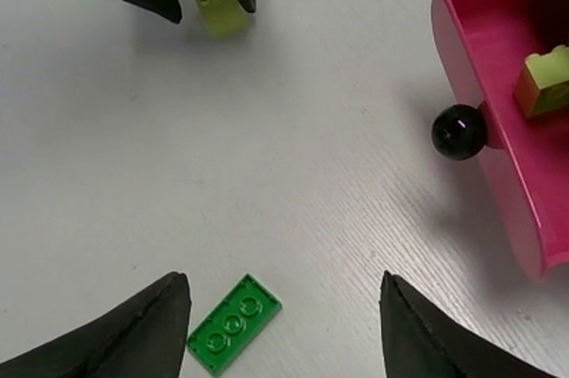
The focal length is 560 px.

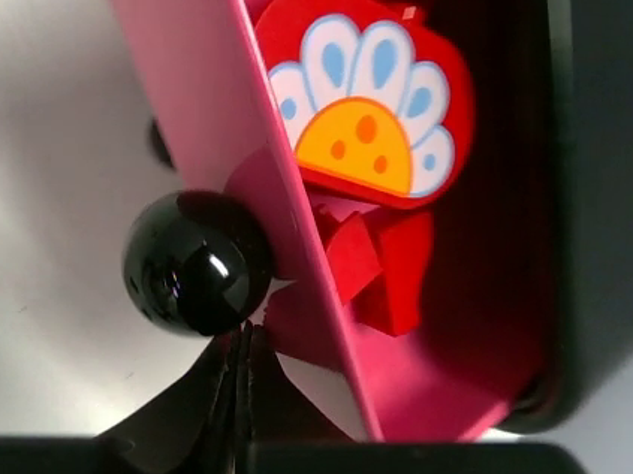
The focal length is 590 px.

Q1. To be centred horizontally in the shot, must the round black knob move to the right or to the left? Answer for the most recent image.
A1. right

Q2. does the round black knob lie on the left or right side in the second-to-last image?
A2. right

